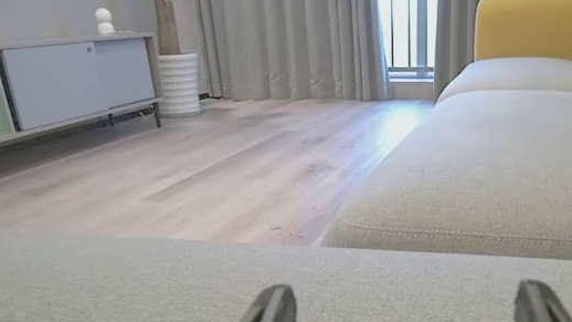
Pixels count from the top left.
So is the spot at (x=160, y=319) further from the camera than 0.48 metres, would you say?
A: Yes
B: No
B
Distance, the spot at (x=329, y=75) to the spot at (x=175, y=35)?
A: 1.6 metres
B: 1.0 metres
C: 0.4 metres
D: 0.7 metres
B
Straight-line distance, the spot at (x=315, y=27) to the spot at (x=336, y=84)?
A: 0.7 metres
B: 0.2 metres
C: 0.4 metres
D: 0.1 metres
C
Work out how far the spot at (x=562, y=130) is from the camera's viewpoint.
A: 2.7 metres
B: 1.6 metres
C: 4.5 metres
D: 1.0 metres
D
